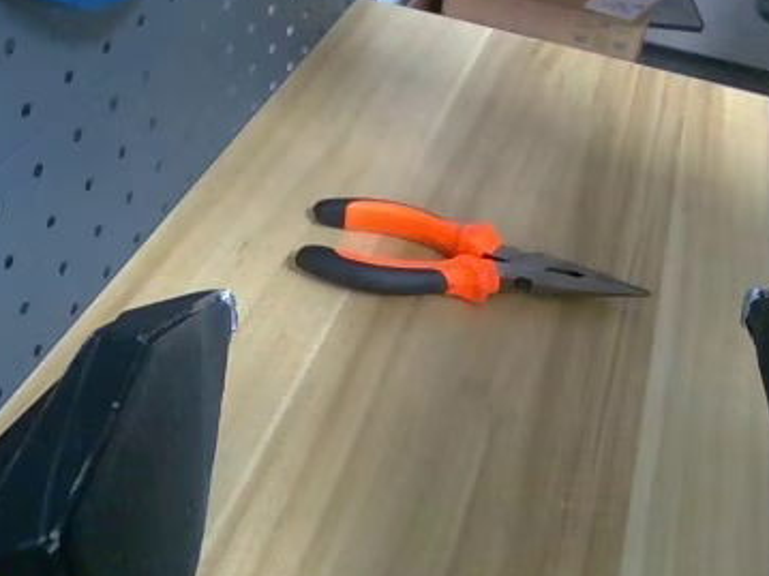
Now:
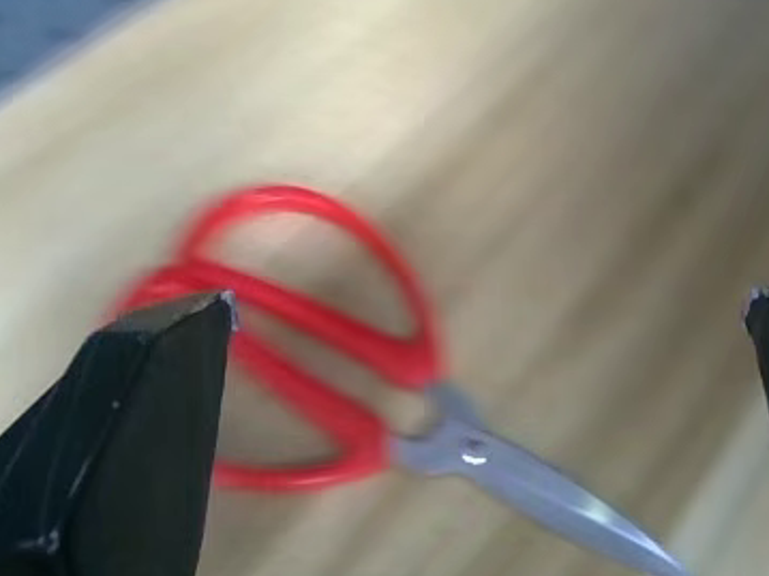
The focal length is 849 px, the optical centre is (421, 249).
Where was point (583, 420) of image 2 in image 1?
out of view
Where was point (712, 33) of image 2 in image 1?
[419, 496]
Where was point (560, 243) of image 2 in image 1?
out of view
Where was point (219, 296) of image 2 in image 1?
on the gripper
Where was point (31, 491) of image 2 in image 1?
on the gripper
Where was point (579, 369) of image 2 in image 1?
out of view
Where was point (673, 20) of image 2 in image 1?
[378, 495]
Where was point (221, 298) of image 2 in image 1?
on the gripper
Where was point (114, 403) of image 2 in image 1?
on the gripper
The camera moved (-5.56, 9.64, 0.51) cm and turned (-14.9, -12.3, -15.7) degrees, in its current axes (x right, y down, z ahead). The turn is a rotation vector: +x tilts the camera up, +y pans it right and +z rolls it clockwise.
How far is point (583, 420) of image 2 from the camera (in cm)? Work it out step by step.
In image 1: out of view, so can't triangulate
Estimated depth ≈ 23.6 cm
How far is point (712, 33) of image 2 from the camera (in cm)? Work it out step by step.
In image 1: (419, 496)
Lens distortion: small
With the camera's turn undone = (419, 496) rotated by (14.9, 12.3, 15.7) degrees = (563, 288)
Disparity in y = 288 - 33 = 255 px
Pixels from centre = 288 - 249 = 39 px
Depth = (focal length · move down - pixels from centre · move ahead) / disparity = (849 · 9.64 - 39 · 0.51) / 255 = (8184.36 - 19.89) / 255 = 8164.47 / 255 = 32.0 cm
